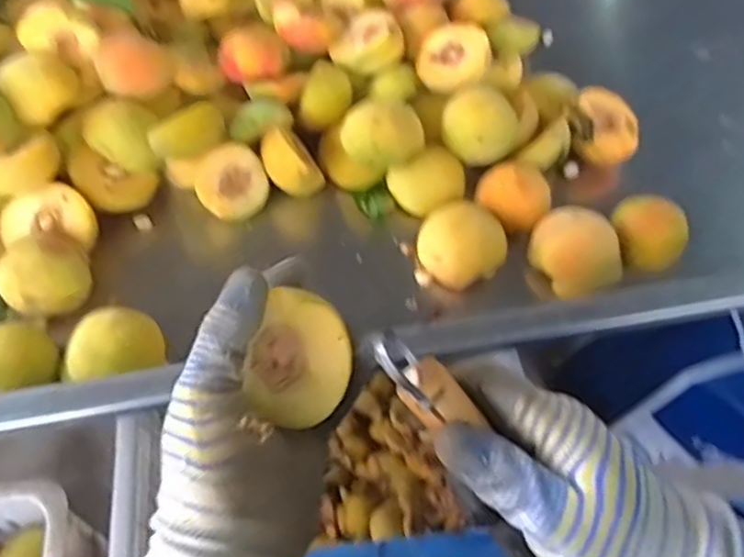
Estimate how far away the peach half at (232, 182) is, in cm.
52.7
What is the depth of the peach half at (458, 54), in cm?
55.2
